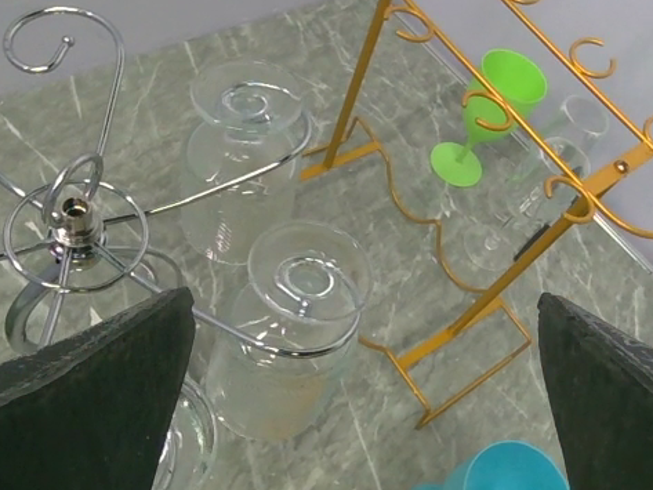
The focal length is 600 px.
the point at column 366, row 483 camera range (mm): 556
depth to the point at column 287, row 330 (mm): 251
estimated 3D distance, the point at column 287, row 330 to the point at column 635, row 189 (mm): 729
viewer distance to the point at column 574, row 37 (mm): 770
z offset the point at column 635, row 189 from the point at column 250, row 442 (mm): 253
camera distance difference the point at column 436, row 54 vs the point at column 359, row 469 (mm): 347
